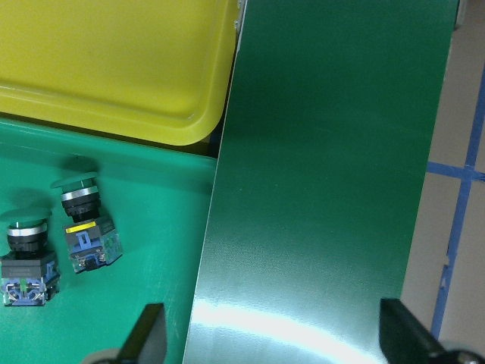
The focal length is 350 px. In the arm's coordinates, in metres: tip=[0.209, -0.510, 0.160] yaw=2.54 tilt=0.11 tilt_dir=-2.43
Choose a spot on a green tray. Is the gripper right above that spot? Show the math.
Green tray: pixel (155, 189)
Where the gripper would land: (257, 262)
Offset right in the image ≈ -0.085 m
Offset up in the image ≈ 0.053 m
Image right, in the arm's axes = (cos(yaw), sin(yaw)) = (cos(2.54), sin(2.54)) = (-0.824, 0.566)
Image up, in the arm's axes = (-sin(yaw), cos(yaw)) = (-0.566, -0.824)
Move = offset right × image right + offset up × image up = -0.085 × (-0.824, 0.566) + 0.053 × (-0.566, -0.824) = (0.040, -0.092) m
New position = tip + move = (0.209, -0.510) + (0.040, -0.092) = (0.249, -0.602) m
Length of the move = √(0.040² + (-0.092)²) = 0.100 m
Lined up (within 0.02 m)? 0.100 ≥ 0.02, so no
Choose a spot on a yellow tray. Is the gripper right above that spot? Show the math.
Yellow tray: pixel (130, 68)
Where the gripper would land: (257, 262)
Offset right in the image ≈ -0.103 m
Offset up in the image ≈ 0.160 m
Image right, in the arm's axes = (cos(yaw), sin(yaw)) = (cos(2.54), sin(2.54)) = (-0.824, 0.566)
Image up, in the arm's axes = (-sin(yaw), cos(yaw)) = (-0.566, -0.824)
Move = offset right × image right + offset up × image up = -0.103 × (-0.824, 0.566) + 0.160 × (-0.566, -0.824) = (-0.006, -0.190) m
New position = tip + move = (0.209, -0.510) + (-0.006, -0.190) = (0.203, -0.700) m
Length of the move = √((-0.006)² + (-0.190)²) = 0.190 m
Lined up (within 0.02 m)? 0.190 ≥ 0.02, so no
